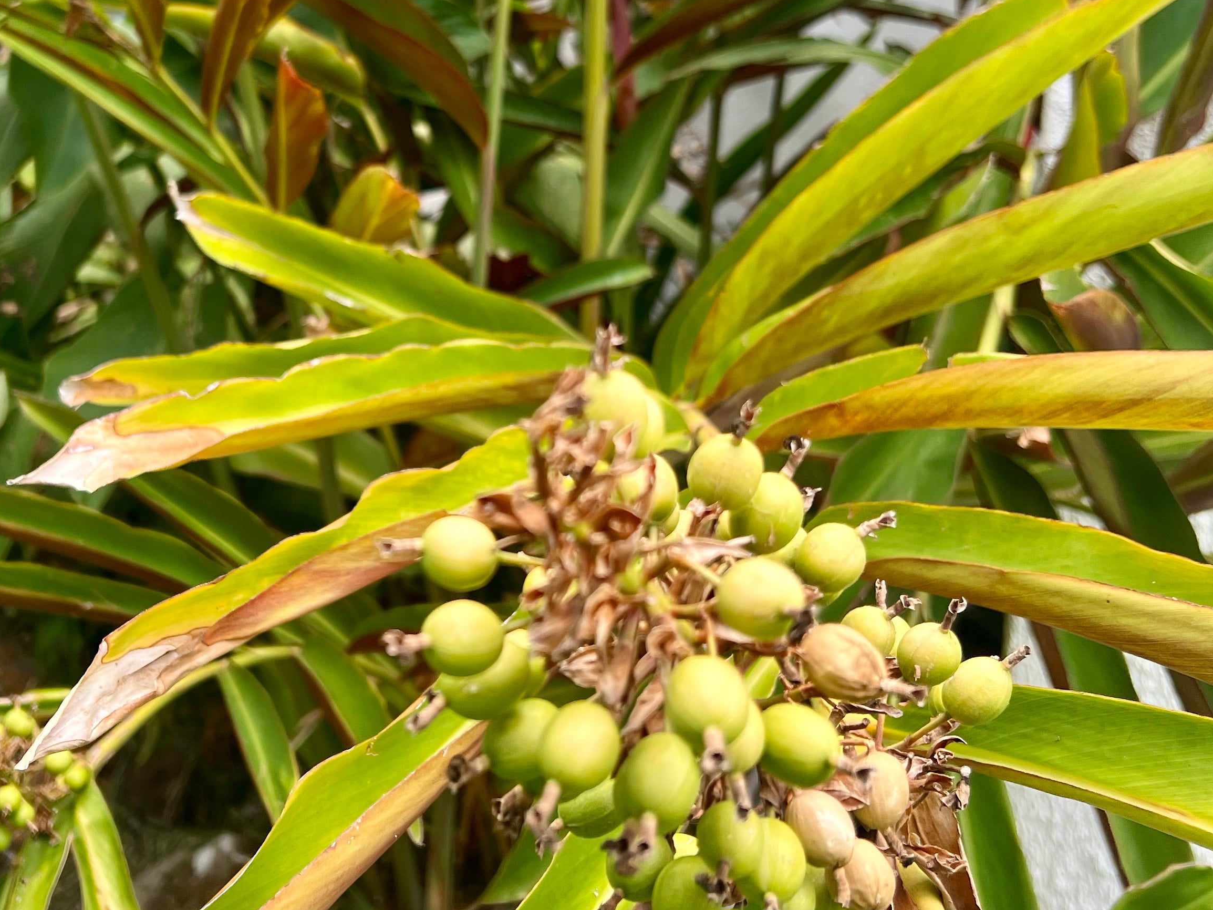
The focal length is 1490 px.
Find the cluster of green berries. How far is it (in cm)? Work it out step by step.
Position in the image: (692, 678)
Edge pixels: (520, 487), (889, 907)
Apparent size = √((889 - 520)² + (907 - 487)²) = 559 px
Physical size ≈ 14.1 cm
Depth = focal length × physical size / apparent size = 1490 × 14.1 / 559 = 37.6 cm
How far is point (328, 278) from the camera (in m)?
0.634
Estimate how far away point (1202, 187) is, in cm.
50.8
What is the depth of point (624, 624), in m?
0.379
